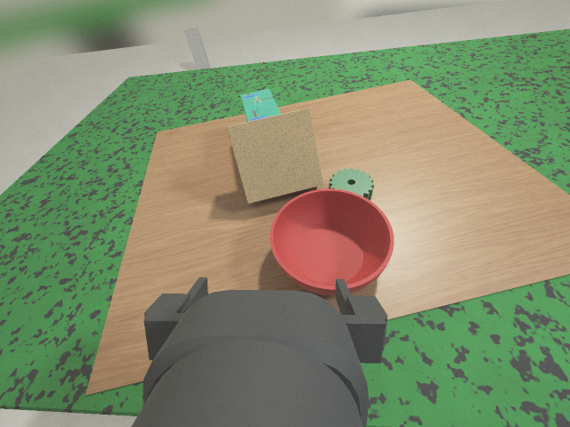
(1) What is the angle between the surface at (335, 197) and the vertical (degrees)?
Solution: 6°
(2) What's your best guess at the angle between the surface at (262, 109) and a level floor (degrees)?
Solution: 0°
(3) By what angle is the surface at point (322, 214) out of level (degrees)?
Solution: 52°
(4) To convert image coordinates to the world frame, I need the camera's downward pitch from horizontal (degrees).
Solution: 50°
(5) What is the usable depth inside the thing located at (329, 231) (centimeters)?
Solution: 4 cm
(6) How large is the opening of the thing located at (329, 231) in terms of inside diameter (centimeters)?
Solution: 10 cm
